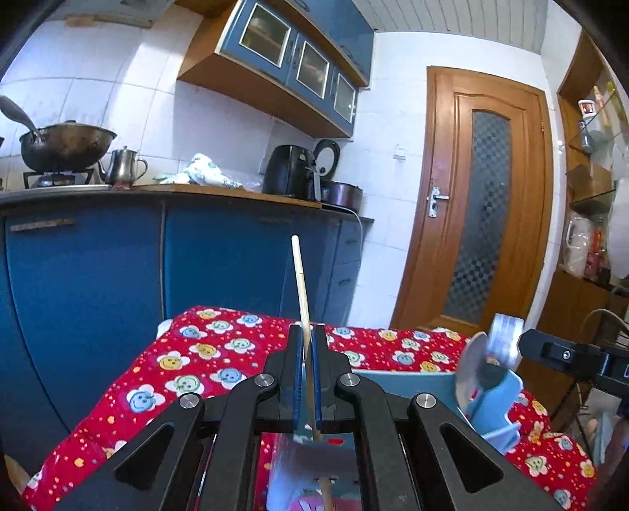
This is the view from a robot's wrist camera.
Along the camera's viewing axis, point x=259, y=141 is 1.20 m out.
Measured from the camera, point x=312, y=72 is 0.94 m away.
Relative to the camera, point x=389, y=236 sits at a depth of 1.43 m.
